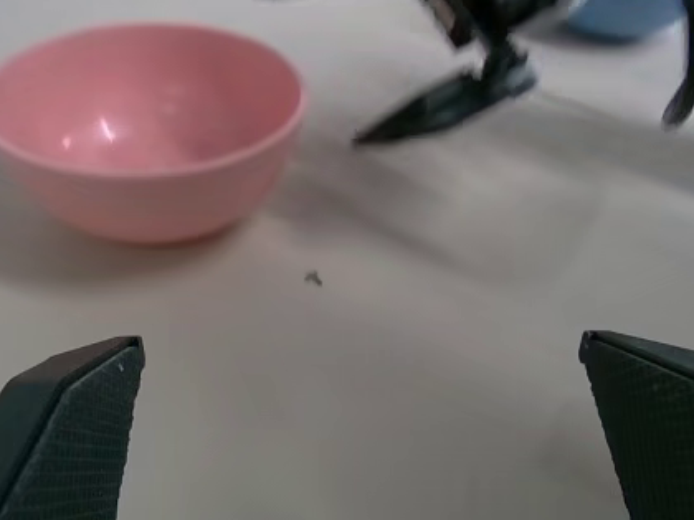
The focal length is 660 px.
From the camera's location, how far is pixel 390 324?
257 mm

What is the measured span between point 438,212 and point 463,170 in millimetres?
39

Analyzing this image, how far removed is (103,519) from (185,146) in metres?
0.26

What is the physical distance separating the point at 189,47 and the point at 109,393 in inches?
10.65

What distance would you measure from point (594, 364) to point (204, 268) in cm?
19.6

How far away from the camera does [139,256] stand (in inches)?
10.63

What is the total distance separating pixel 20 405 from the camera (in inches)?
2.73

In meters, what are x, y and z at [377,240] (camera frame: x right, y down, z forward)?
(0.013, -0.009, 0.295)

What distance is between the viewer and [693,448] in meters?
0.08

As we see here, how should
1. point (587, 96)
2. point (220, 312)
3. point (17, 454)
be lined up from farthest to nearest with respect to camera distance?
1. point (587, 96)
2. point (220, 312)
3. point (17, 454)

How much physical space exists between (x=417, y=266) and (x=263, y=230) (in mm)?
70

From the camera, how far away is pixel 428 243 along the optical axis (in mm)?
297

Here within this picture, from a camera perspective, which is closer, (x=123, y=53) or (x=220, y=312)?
(x=220, y=312)

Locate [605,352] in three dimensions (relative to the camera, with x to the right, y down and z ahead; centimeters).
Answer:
(3.7, 1.3, 9.5)

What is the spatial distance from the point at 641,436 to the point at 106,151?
0.941 ft

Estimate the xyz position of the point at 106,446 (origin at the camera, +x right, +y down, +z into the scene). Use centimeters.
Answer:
(-3.1, 2.4, 8.1)

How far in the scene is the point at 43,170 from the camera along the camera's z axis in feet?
0.77

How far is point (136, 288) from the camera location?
0.26 meters

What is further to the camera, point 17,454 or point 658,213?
point 658,213

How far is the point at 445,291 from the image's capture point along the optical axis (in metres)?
0.28

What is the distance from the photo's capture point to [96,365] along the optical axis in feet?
0.27

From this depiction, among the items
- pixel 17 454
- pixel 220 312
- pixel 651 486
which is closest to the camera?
pixel 17 454

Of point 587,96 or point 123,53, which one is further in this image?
point 587,96
